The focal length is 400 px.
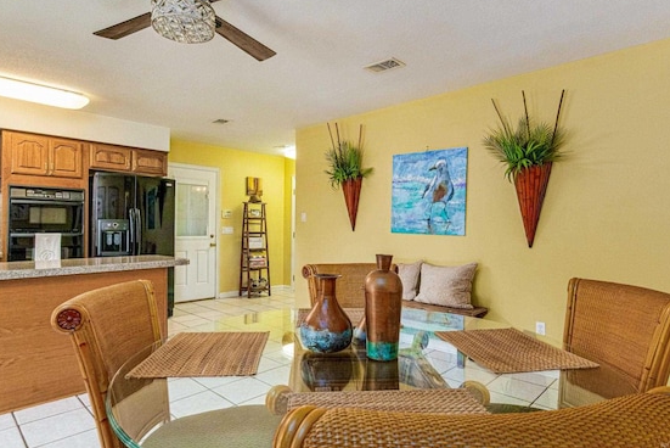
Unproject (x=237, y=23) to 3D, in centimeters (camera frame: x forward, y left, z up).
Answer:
(255, 62, 127)

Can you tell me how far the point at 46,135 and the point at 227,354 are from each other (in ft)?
13.9

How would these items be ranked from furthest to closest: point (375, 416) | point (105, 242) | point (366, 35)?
point (105, 242), point (366, 35), point (375, 416)

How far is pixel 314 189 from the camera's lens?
17.1 ft

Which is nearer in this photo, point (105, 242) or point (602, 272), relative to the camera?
point (602, 272)

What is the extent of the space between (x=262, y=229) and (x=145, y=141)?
234 centimetres

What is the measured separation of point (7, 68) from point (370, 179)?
11.2 feet

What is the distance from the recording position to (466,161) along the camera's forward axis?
3676mm

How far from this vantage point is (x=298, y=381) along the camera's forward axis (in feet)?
4.12

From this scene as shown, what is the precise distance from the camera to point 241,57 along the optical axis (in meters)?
3.01

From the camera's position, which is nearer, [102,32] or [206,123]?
[102,32]

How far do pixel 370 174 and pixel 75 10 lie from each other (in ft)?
9.74

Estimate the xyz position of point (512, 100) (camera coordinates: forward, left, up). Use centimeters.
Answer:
(338, -151, 105)

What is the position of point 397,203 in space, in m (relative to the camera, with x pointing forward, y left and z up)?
(4.21, -0.65, 0.21)

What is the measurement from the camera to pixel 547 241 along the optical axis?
3173 mm

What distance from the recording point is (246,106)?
4260 millimetres

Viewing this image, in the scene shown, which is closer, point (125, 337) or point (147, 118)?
point (125, 337)

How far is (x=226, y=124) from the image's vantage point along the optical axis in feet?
16.5

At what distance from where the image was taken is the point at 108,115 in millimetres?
4646

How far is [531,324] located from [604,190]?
1.17m

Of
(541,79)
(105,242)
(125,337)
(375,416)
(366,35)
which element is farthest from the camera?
(105,242)

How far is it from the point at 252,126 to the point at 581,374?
14.9 feet

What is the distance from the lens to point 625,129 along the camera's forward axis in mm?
2812
